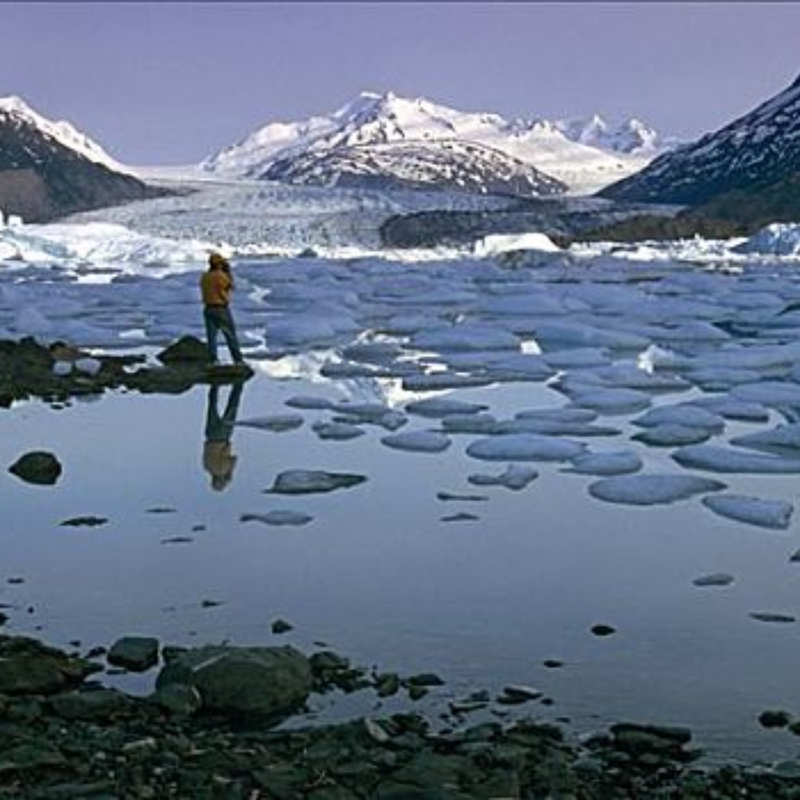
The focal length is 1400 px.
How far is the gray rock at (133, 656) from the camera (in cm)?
537.7
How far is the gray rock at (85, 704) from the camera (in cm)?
477.0
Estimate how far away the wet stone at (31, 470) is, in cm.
932.0
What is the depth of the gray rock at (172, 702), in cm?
483.6
